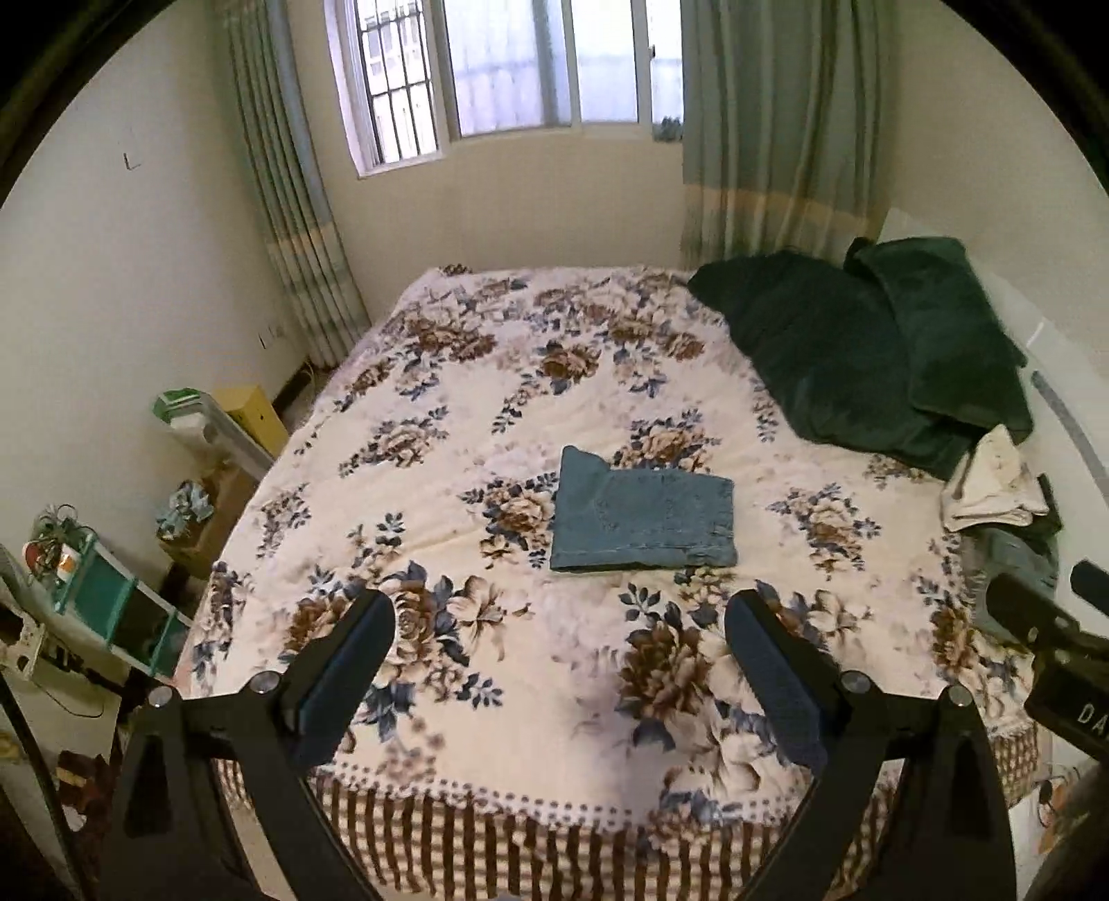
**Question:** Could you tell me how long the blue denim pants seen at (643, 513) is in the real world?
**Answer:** 31.9 centimetres

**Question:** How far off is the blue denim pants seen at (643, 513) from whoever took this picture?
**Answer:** 72.1 centimetres

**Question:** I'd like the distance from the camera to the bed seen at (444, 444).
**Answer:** 90.5 centimetres

